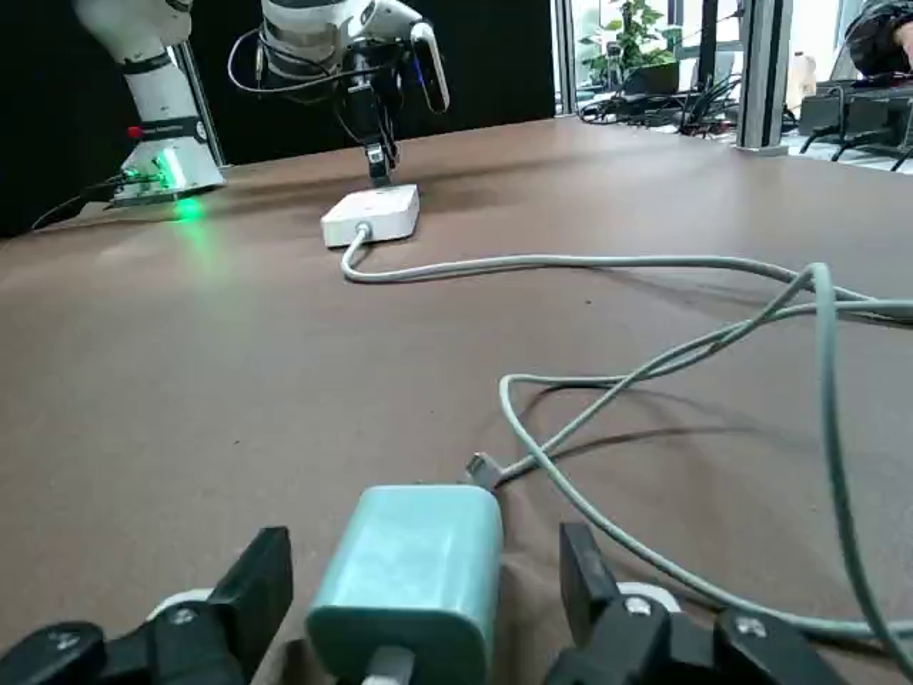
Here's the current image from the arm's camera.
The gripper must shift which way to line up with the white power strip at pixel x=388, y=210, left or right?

left

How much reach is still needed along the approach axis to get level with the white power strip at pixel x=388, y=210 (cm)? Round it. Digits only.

40

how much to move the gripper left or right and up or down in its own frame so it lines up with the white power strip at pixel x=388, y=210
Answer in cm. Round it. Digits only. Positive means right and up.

(-6, 14)

